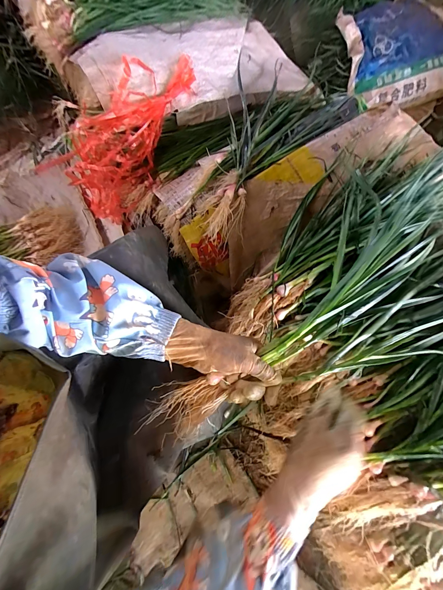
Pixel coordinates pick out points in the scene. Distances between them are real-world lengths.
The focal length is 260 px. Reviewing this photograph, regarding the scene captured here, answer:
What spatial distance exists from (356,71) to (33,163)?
3.484 ft

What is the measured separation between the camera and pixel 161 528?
24.00 inches

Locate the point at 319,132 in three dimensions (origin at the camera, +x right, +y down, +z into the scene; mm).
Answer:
(222, -369, 584)

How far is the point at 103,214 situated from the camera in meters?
0.703

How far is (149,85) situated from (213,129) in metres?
0.181

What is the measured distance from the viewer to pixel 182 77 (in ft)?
2.051

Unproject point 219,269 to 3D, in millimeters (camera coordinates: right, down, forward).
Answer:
(-4, -52, 528)

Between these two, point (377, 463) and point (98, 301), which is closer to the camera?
point (98, 301)

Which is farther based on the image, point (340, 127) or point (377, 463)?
point (340, 127)

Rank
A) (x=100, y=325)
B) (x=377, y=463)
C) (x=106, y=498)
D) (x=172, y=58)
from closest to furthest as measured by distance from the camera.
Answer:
(x=100, y=325)
(x=106, y=498)
(x=377, y=463)
(x=172, y=58)

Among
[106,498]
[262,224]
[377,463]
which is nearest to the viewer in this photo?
[106,498]

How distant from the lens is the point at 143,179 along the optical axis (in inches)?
28.23

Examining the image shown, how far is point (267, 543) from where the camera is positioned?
0.797 feet

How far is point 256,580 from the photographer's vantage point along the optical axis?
228mm

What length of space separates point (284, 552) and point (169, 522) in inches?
20.26

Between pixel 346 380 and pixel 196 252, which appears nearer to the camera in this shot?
pixel 346 380

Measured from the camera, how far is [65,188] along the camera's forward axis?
0.769 meters

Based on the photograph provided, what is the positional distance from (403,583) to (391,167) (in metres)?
0.688

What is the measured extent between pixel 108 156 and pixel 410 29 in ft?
3.511

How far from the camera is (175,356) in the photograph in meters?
0.311

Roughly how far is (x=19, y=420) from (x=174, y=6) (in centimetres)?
118.7

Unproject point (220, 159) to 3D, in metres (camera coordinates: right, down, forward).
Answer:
(-0.002, -0.294, 0.558)

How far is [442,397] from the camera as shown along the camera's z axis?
38.0cm
